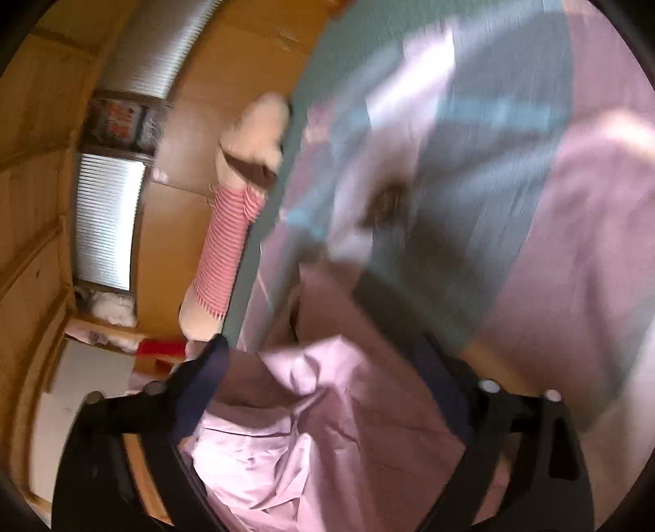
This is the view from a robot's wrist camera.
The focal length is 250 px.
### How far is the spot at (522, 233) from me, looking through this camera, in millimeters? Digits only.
131

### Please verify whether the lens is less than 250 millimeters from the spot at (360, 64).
no

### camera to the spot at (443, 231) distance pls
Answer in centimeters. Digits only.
19.6

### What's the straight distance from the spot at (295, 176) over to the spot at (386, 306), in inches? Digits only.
16.1

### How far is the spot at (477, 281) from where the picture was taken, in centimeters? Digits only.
16.2

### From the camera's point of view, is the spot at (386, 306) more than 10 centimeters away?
yes

